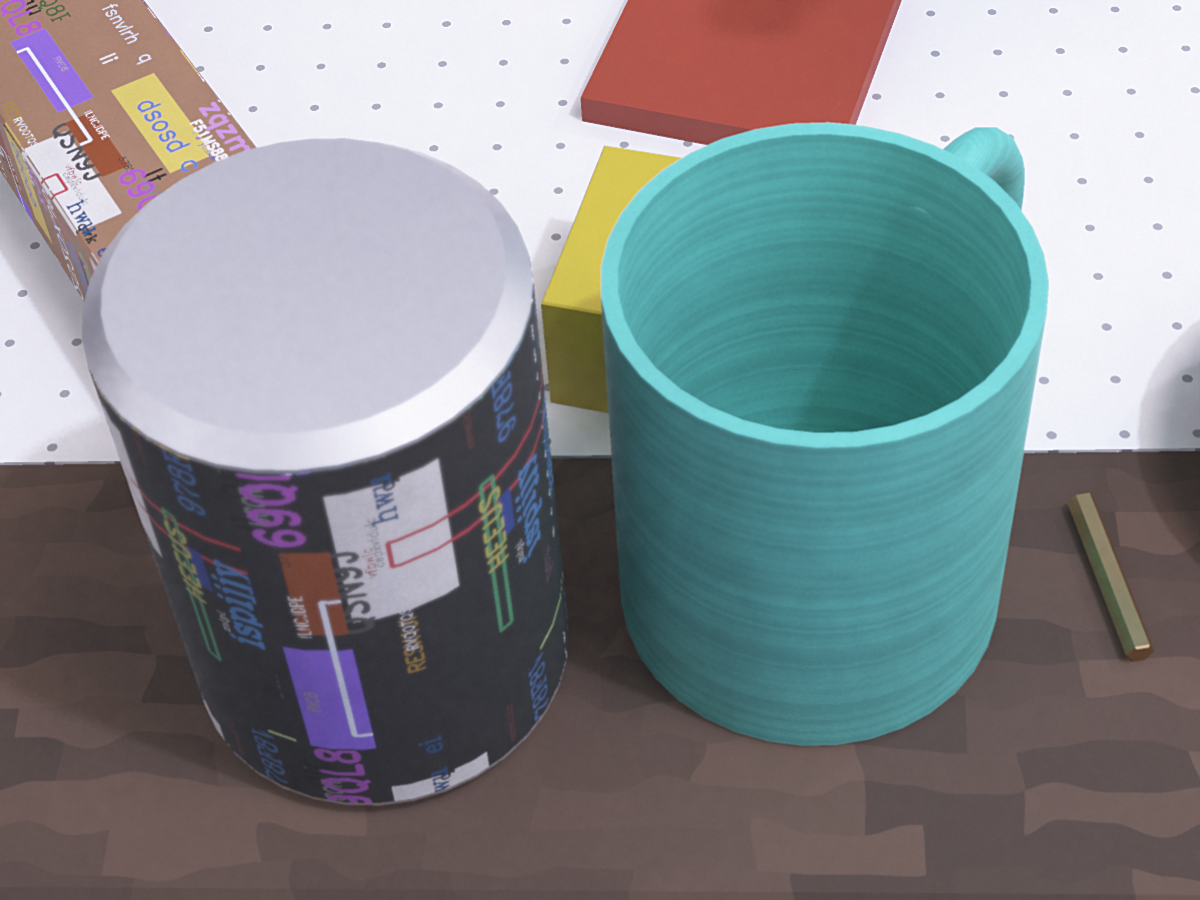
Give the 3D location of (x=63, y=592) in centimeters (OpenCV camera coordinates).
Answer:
(-11.2, 3.0, 45.3)

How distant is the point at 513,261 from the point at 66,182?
0.16m

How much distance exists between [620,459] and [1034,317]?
0.08m

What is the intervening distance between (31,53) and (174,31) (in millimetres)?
65

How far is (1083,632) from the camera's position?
17.12 inches

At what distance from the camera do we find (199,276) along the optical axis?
0.35m

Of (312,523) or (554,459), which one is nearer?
(312,523)

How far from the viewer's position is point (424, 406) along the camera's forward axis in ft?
1.11

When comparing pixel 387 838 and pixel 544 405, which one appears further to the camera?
pixel 387 838

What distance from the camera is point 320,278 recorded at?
1.160 ft

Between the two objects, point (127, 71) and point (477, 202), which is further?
point (127, 71)

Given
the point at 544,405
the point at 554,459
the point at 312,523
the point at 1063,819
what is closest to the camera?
the point at 312,523

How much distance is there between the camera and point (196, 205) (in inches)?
14.39

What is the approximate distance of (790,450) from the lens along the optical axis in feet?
1.15

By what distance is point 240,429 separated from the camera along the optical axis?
0.33 m

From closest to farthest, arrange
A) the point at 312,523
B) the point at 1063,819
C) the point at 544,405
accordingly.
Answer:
the point at 312,523, the point at 544,405, the point at 1063,819

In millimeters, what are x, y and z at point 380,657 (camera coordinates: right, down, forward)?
(-38, 36, 375)

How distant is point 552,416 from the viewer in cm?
47.6

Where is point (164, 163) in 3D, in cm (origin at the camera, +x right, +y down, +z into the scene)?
(-9.6, -6.3, 47.9)

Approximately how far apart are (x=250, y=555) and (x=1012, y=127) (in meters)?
0.25

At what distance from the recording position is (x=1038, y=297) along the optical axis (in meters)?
0.37

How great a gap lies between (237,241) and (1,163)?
0.19 meters

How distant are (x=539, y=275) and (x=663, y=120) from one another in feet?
0.18
